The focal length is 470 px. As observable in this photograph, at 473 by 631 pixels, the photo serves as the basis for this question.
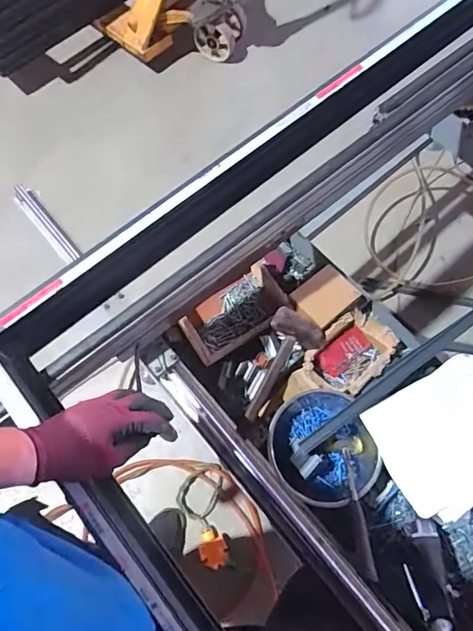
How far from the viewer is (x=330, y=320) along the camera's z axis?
100.5 centimetres

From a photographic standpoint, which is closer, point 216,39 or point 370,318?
point 370,318

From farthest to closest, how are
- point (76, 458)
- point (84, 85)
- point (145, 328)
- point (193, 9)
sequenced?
point (84, 85)
point (193, 9)
point (145, 328)
point (76, 458)

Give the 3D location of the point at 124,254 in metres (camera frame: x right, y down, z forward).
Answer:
(-0.173, -0.094, 0.725)

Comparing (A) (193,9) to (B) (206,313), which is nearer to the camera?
(B) (206,313)

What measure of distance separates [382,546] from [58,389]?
669 mm

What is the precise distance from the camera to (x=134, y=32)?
2116mm

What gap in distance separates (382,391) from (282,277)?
0.381 metres

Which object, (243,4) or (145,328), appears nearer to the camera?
(145,328)

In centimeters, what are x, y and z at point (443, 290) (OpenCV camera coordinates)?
(76.2, -9.1, 172.3)

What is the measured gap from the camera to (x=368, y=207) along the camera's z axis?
1.882m

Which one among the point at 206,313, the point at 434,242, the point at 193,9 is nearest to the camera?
the point at 206,313

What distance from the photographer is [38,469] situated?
52.3 centimetres

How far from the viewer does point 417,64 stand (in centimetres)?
89.8

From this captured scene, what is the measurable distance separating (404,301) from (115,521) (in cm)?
141.6

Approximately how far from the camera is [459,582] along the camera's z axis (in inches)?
34.02

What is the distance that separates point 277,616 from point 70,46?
2.429 meters

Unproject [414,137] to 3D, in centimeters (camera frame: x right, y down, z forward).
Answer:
(36.5, -36.3, 95.4)

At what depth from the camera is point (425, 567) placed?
0.827 m

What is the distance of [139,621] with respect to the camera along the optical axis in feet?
1.444

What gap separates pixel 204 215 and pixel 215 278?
0.111 m

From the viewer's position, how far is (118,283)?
0.744 m

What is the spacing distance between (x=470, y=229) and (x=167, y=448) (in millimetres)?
1347
